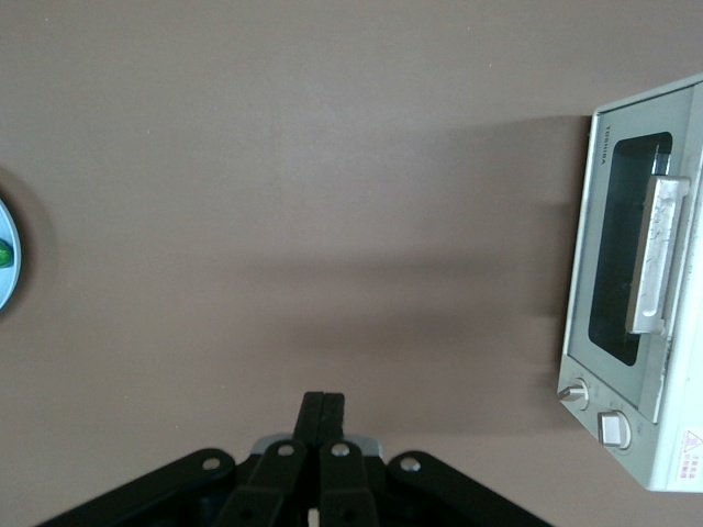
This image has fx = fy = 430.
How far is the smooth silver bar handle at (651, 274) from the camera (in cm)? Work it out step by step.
Real size ~ 13.2 cm
Edge pixels: (641, 332), (670, 177)
Apparent size = sqrt((670 - 641)**2 + (332 - 177)**2) = 158 px
Distance = focal length * real size / apparent size = 430 * 13.2 / 158 = 35.9 cm
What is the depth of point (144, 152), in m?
0.51
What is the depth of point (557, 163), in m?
0.52
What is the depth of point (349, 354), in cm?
56.5
